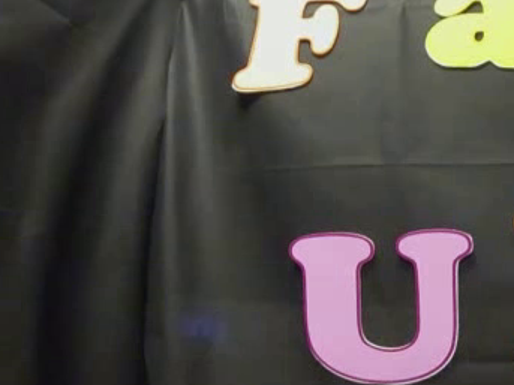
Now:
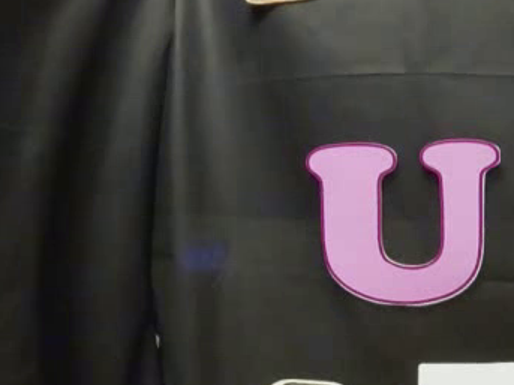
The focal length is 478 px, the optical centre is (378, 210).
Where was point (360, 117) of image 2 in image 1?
[340, 207]
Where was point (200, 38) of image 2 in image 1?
[190, 123]
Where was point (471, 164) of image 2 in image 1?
[445, 253]
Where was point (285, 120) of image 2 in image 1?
[270, 209]
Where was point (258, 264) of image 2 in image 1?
[244, 343]
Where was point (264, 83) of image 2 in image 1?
[251, 172]
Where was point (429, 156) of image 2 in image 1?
[405, 246]
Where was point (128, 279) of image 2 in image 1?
[121, 353]
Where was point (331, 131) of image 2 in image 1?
[313, 220]
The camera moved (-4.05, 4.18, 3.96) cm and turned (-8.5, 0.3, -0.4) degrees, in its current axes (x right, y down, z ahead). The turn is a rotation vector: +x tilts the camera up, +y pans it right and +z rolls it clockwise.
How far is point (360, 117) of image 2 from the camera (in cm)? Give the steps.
Match in image 1: (340, 207)
Lens distortion: too large to triangulate
Depth ~ 77.4 cm
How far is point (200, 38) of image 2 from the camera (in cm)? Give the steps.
Match in image 1: (190, 123)
Lens distortion: too large to triangulate
Depth ~ 83.0 cm
